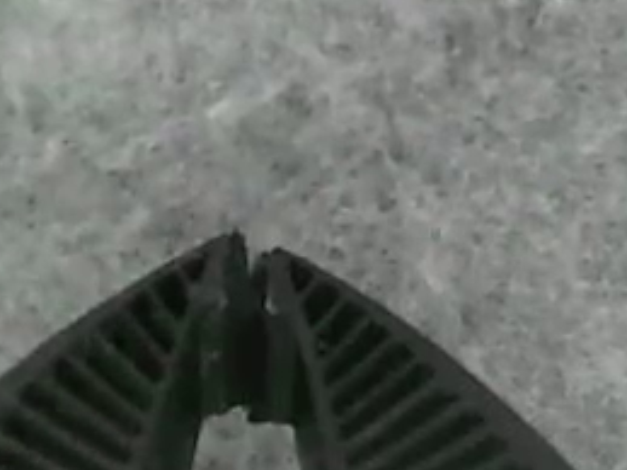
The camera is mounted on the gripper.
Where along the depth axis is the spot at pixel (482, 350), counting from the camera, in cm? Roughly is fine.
14 cm
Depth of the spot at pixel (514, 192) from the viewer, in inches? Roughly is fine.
5 in
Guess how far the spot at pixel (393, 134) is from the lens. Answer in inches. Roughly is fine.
5 in
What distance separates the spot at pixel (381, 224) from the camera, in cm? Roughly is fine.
13 cm
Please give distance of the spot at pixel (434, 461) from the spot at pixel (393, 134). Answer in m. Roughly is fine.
0.05 m
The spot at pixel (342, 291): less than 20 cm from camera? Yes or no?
yes
